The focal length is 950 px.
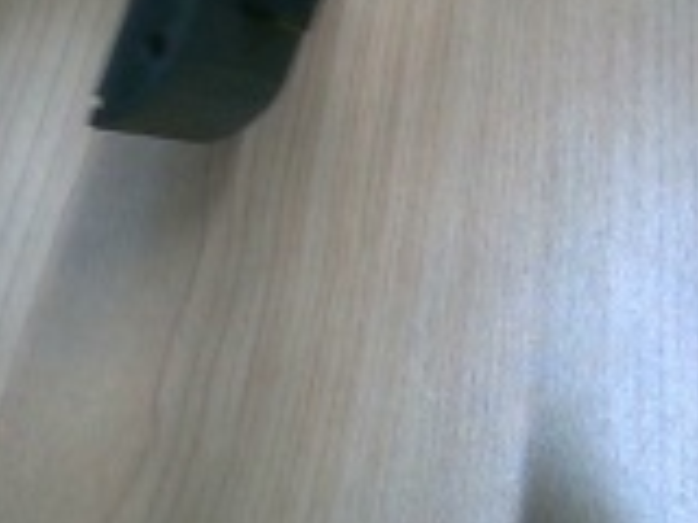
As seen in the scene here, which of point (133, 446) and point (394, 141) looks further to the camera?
point (394, 141)

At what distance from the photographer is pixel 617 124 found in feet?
0.512

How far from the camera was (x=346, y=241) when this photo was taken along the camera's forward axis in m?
0.144

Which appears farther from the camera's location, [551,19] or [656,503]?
[551,19]

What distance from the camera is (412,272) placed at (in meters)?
0.143

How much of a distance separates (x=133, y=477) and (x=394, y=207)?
56 mm

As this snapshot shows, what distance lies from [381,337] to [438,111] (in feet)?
0.134

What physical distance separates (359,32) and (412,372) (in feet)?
0.200

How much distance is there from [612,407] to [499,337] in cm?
1.8

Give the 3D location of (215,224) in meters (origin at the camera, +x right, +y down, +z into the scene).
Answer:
(-0.021, -0.006, 0.145)

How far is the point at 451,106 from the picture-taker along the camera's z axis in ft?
0.512

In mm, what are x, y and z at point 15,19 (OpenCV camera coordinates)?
(-59, -43, 161)

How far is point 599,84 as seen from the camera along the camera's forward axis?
0.159 m

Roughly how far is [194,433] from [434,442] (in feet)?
0.108

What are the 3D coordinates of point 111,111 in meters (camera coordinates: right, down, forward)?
(-0.027, -0.017, 0.103)

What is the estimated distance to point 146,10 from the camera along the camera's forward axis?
101 millimetres

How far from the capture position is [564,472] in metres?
0.131

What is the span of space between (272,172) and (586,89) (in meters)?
0.054

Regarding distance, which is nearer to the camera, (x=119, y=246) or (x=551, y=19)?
(x=119, y=246)

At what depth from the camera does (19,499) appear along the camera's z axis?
4.95 inches

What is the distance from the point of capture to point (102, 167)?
0.148 meters
